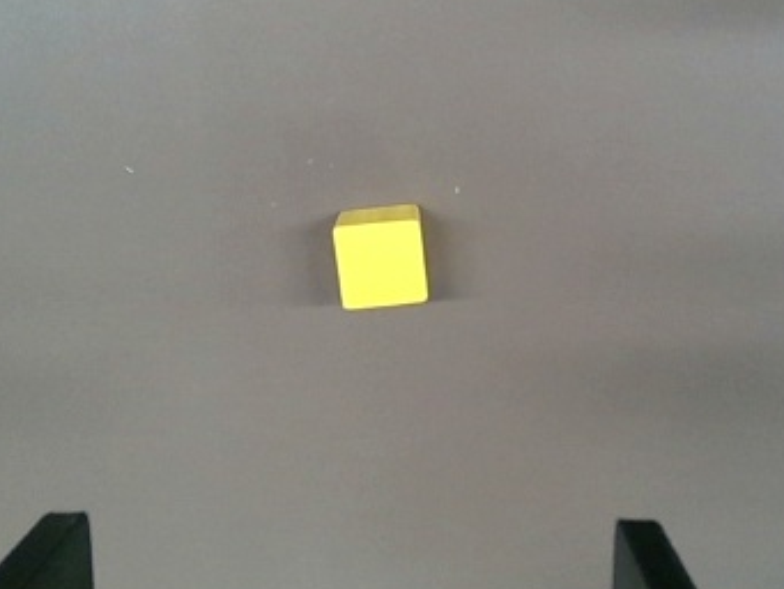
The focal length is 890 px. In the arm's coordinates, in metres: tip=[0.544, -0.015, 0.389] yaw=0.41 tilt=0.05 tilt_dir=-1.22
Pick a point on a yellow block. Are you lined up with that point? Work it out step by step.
Yellow block: at (380, 238)
Spot straight below the gripper: (396, 226)
Offset right in the picture ≈ -0.009 m
Offset up in the picture ≈ -0.007 m
Picture right, in the arm's axes = (cos(yaw), sin(yaw)) = (cos(0.41), sin(0.41)) = (0.917, 0.399)
Picture up, in the arm's axes = (-sin(yaw), cos(yaw)) = (-0.399, 0.917)
Move = offset right × picture right + offset up × picture up = -0.009 × (0.917, 0.399) + (-0.007) × (-0.399, 0.917) = (-0.005, -0.010) m
Target = tip + move = (0.544, -0.015) + (-0.005, -0.010) = (0.539, -0.025) m
Length of the move = √((-0.005)² + (-0.010)²) = 0.011 m
Lined up (within 0.02 m)? 0.011 < 0.02, so yes
